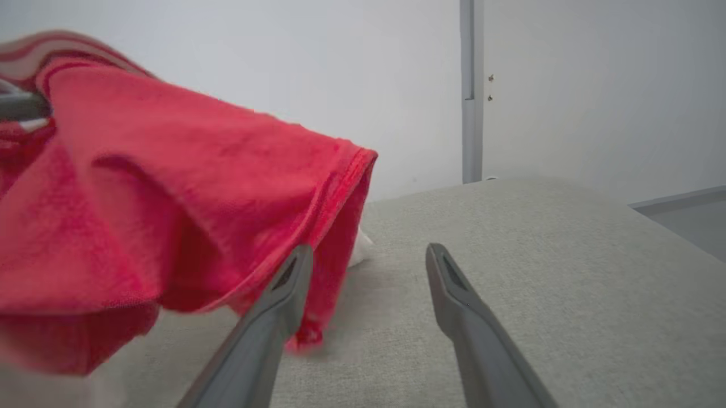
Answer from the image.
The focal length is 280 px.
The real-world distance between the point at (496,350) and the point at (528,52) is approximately 65.5 cm.
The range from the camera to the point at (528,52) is 54.3 cm.
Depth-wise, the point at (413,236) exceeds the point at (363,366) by 12.4 cm.
